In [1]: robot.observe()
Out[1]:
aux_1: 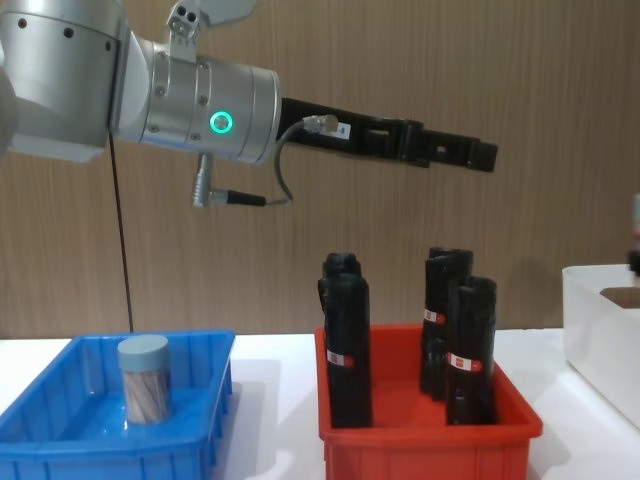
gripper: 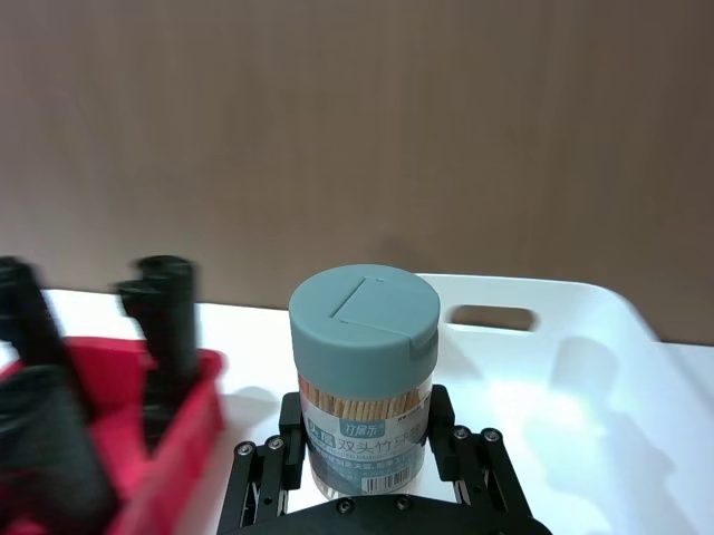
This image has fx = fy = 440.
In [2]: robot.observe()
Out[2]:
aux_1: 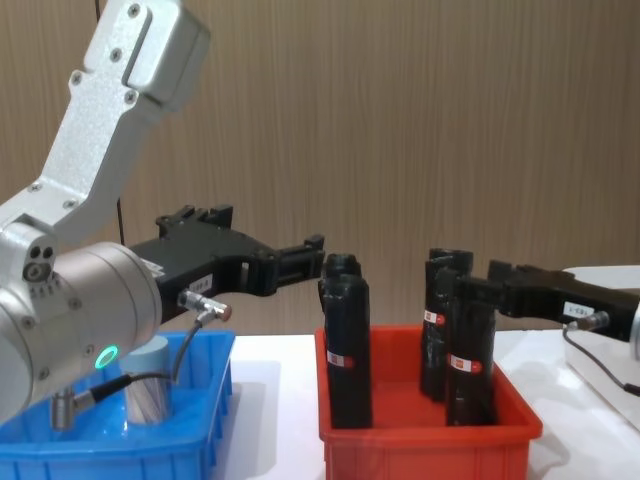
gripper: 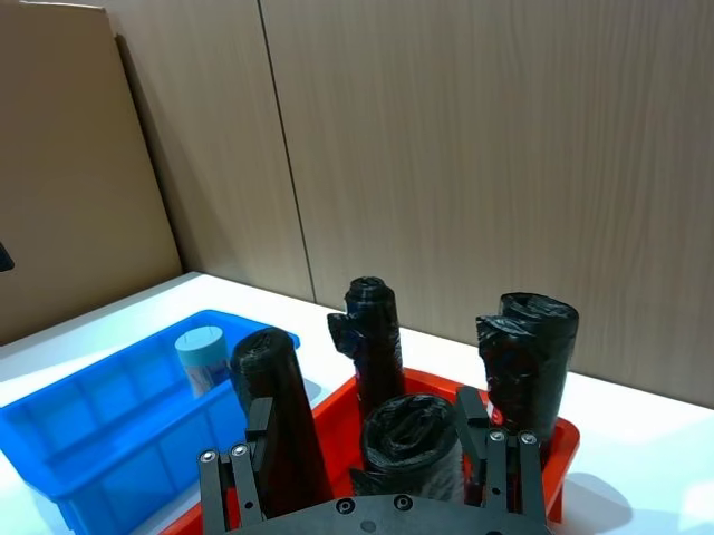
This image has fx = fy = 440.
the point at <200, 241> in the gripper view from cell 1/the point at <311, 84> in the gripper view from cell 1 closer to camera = The point at <311, 84> in the gripper view from cell 1.
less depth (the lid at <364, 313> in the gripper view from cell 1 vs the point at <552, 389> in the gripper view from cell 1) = The lid at <364, 313> in the gripper view from cell 1.
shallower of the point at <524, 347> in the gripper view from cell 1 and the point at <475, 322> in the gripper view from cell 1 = The point at <524, 347> in the gripper view from cell 1.
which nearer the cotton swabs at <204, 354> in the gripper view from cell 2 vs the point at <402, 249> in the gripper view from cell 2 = The cotton swabs at <204, 354> in the gripper view from cell 2.
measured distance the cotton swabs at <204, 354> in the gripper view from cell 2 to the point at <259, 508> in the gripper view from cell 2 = 35.0 cm.
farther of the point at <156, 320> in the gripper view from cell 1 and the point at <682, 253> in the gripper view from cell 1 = The point at <682, 253> in the gripper view from cell 1.
